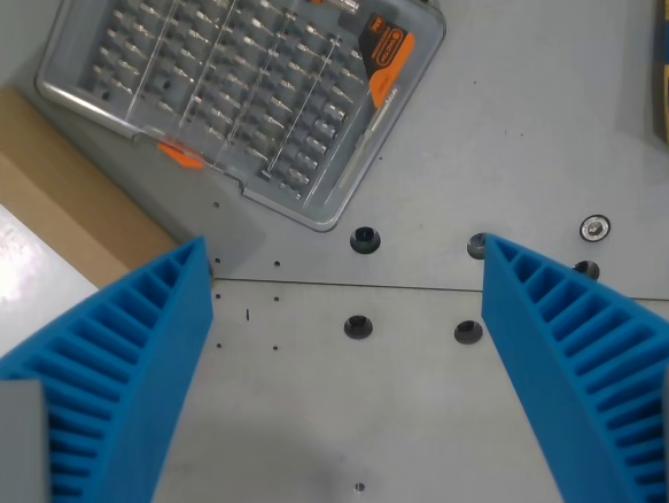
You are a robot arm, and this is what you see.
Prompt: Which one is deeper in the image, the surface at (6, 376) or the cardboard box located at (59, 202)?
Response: Farther: the cardboard box located at (59, 202)

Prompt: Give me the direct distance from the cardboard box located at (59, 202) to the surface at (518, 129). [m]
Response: Straight line: 0.243 m.

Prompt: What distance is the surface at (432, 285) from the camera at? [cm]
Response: Somewhere near 42.8 cm.

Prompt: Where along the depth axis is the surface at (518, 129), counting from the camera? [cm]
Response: I'd estimate 38.3 cm.

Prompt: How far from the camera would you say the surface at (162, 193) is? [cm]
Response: Maybe 40.0 cm.

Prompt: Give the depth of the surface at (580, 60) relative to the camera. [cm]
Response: Its depth is about 36.7 cm.

